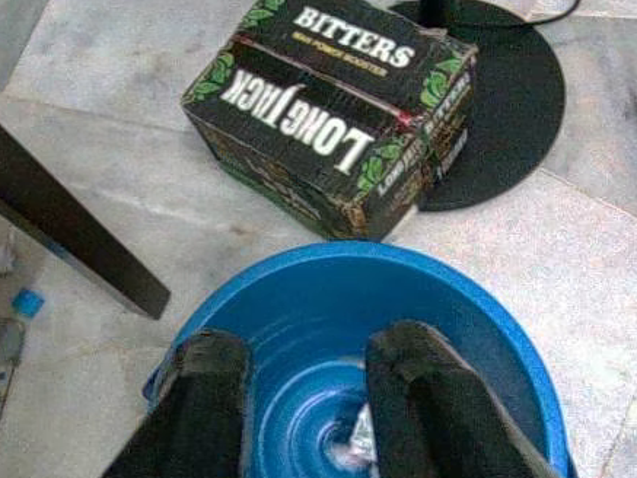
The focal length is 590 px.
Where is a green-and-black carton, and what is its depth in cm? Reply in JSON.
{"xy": [333, 102], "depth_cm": 53.9}
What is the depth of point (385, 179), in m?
0.52
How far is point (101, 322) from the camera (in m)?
0.69
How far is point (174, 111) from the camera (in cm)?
73.9
